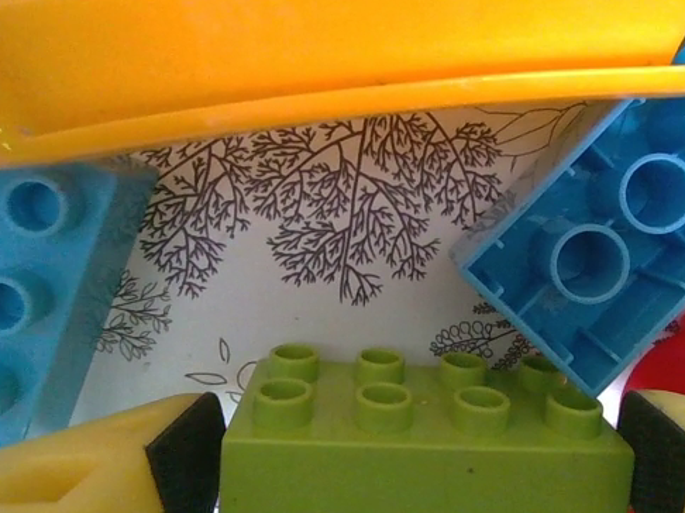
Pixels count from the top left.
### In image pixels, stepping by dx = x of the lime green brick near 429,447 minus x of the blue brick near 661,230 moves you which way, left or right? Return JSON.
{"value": "left"}

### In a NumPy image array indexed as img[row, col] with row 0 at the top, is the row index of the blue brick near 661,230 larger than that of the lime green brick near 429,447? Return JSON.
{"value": "no"}

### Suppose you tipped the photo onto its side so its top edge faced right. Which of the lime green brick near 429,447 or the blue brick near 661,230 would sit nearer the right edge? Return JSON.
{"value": "the blue brick"}

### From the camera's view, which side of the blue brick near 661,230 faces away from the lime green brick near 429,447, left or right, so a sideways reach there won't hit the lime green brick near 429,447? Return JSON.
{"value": "right"}

